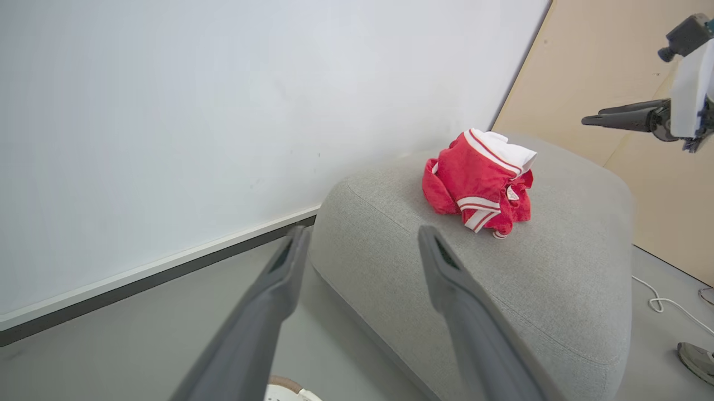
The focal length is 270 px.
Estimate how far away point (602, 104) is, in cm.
121.5
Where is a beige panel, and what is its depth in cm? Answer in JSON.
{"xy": [625, 66], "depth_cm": 111.8}
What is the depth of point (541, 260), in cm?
42.1
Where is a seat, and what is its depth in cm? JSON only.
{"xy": [558, 267], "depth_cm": 41.6}
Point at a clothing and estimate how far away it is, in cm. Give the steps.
Position in the image: (479, 187)
Edge pixels: (425, 167), (528, 193)
Apparent span = sqrt((528 - 425)^2 + (193 - 167)^2) = 106 px
Real span ≈ 16.6 cm
Depth = focal length * real span / apparent span = 270 * 16.6 / 106 = 42.3 cm
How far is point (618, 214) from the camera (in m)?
0.623
